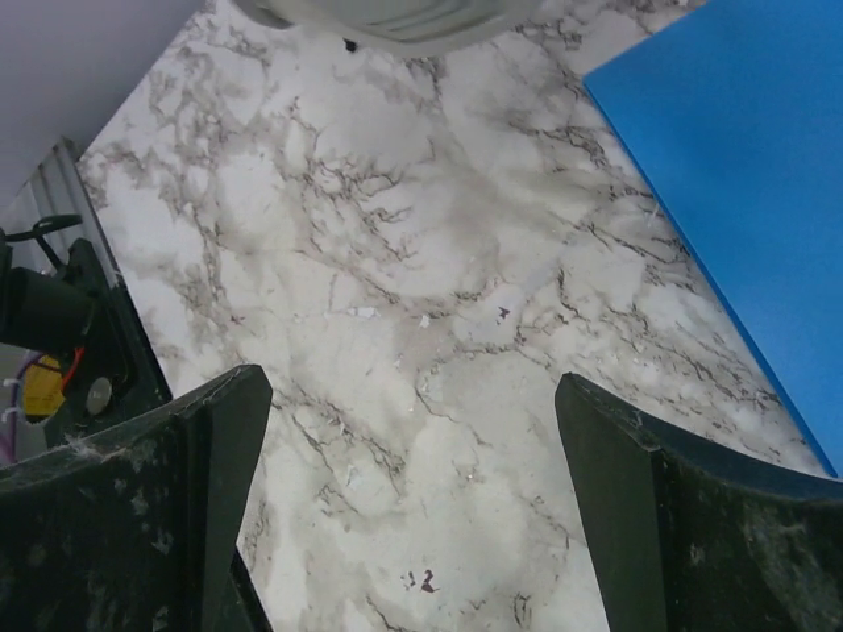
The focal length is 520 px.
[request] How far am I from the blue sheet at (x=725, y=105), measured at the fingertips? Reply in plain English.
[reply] About 20.9 centimeters from the blue sheet at (x=725, y=105).
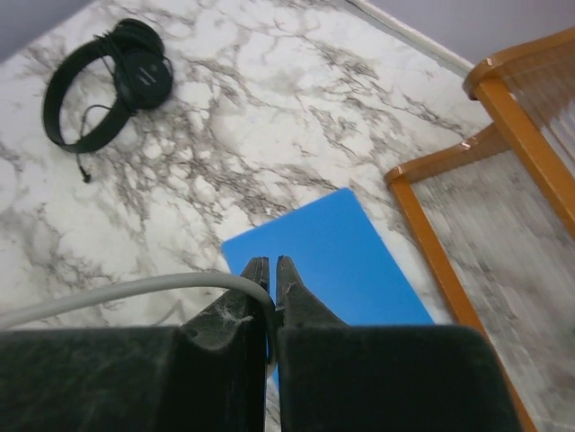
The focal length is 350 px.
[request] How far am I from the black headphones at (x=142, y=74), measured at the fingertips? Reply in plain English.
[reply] About 38.8 centimeters from the black headphones at (x=142, y=74).
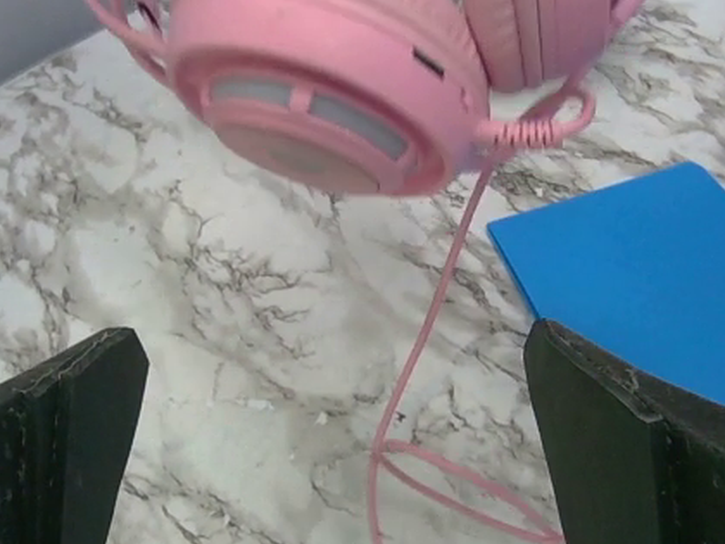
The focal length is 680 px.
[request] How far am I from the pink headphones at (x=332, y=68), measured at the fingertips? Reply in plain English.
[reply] About 7.0 centimeters from the pink headphones at (x=332, y=68).
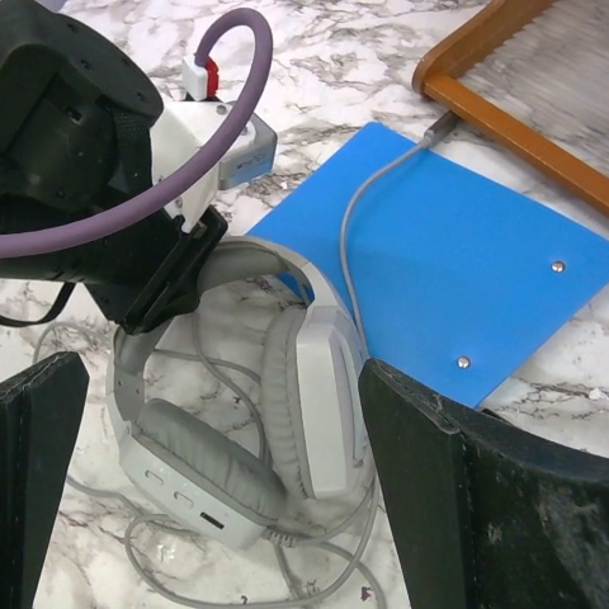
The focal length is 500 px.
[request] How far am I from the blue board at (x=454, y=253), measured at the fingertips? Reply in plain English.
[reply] About 26.6 centimeters from the blue board at (x=454, y=253).
